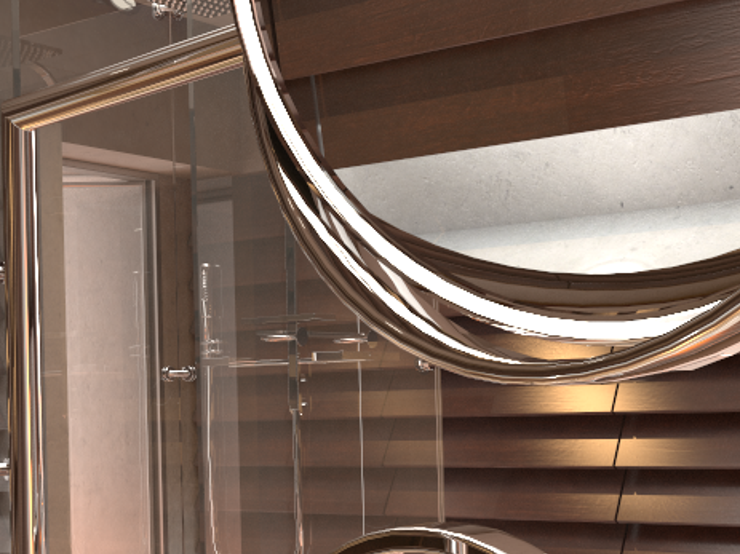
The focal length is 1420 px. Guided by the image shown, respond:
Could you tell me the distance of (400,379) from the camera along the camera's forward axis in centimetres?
341

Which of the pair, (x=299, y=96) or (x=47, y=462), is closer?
(x=299, y=96)

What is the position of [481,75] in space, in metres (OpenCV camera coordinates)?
(0.02, -0.04, 0.31)

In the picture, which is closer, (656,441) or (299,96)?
(299,96)

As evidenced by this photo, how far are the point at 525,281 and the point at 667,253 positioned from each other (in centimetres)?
4

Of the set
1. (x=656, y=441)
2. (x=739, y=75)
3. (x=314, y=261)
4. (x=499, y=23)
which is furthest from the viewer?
(x=656, y=441)

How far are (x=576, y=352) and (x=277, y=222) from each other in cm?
221

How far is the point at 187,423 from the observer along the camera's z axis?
4.03m

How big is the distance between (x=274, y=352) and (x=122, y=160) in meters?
1.15

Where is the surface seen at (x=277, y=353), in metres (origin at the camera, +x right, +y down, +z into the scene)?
(-0.20, 0.17, 3.04)

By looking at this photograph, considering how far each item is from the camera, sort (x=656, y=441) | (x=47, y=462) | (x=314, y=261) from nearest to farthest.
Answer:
1. (x=314, y=261)
2. (x=47, y=462)
3. (x=656, y=441)

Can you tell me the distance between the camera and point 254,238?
3.00 metres

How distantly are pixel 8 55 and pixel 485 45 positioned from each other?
247cm

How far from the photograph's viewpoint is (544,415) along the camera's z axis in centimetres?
519

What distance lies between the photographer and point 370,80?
33 centimetres

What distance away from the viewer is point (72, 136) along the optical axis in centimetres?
380

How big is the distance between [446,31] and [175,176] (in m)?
3.84

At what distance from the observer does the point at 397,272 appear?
340 mm

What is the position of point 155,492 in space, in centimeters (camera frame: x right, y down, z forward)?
(-60, 61, 395)

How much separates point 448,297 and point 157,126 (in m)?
3.82

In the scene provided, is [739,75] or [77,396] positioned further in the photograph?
[77,396]

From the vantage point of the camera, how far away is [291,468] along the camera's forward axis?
120 inches

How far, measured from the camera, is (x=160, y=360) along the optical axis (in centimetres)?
401
